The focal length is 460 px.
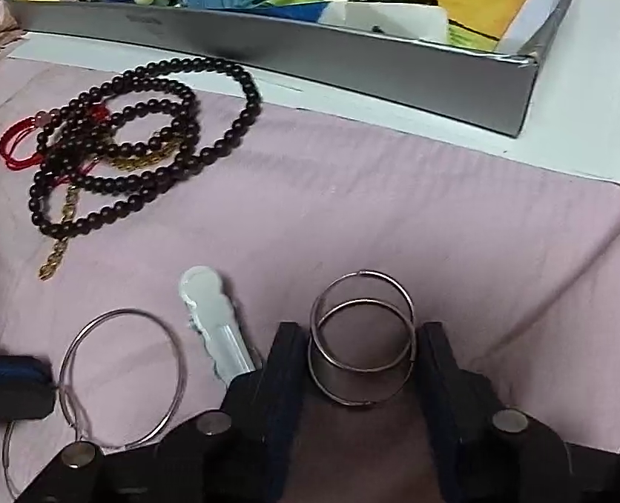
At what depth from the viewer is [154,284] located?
139mm

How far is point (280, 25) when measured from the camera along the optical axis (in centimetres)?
14.4

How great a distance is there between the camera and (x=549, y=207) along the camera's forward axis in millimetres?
126

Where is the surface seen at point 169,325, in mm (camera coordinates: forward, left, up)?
(131, 42, -22)

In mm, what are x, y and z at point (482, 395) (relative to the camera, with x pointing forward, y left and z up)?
(84, -34, -30)

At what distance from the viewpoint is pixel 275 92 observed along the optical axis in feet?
0.56

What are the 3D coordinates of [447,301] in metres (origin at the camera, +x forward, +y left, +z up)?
(0.119, -0.037, -0.014)

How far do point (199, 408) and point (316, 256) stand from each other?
0.180 feet

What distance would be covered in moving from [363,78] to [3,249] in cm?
15.9

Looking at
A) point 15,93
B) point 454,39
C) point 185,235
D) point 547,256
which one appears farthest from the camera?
point 15,93

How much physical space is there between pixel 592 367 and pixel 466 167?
74mm

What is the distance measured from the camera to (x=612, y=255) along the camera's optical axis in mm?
112

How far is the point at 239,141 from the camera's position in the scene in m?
0.16

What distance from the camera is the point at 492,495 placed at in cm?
6.4

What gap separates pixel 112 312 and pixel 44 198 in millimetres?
69

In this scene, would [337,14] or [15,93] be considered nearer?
[337,14]

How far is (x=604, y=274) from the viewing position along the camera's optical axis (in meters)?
0.11

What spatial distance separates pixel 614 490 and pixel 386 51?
0.13 m

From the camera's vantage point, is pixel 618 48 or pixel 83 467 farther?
pixel 618 48

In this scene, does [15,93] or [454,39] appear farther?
[15,93]

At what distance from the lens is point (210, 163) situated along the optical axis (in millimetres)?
158

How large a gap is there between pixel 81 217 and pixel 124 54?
10.0cm

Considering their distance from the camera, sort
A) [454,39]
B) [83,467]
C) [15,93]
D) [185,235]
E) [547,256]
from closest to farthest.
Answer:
[83,467] < [547,256] < [185,235] < [454,39] < [15,93]
